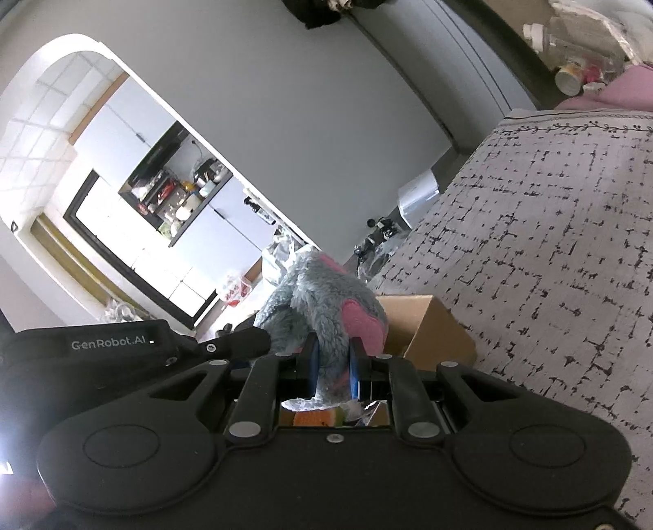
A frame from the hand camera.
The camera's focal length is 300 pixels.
Q: Compare the depth of point column 395, row 284 and point column 466, row 149; which is closer to the camera? Use a full sentence.
A: In this photo, of point column 395, row 284 and point column 466, row 149, the one closer to the camera is point column 395, row 284.
Q: Compare the depth of point column 122, row 252 and point column 455, row 248; which is closer to the camera? Use a full sentence.
A: In this photo, of point column 122, row 252 and point column 455, row 248, the one closer to the camera is point column 455, row 248.
Q: Compare the depth of point column 236, row 460 and point column 507, row 263; which is closer to the camera? Use a full sentence.
A: In this photo, of point column 236, row 460 and point column 507, row 263, the one closer to the camera is point column 236, row 460.
Q: Checking: how far is point column 235, row 208 from my camera right now in millimeters? Use a full sentence.
A: The scene depth at point column 235, row 208 is 2323mm.
